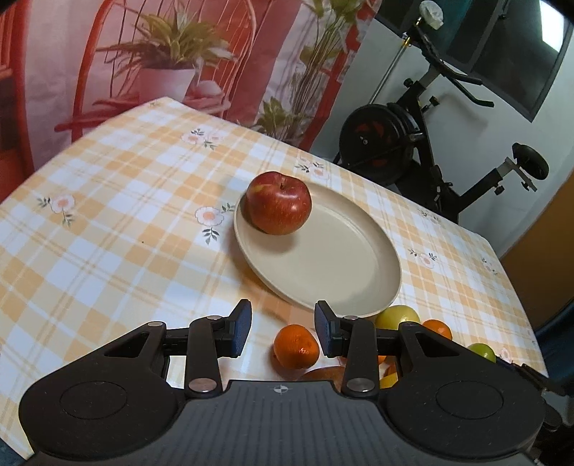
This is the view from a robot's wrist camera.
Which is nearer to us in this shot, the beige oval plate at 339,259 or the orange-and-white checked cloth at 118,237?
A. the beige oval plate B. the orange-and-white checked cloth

B

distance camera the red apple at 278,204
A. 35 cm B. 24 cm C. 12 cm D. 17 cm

B

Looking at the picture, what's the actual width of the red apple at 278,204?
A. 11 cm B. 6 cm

B

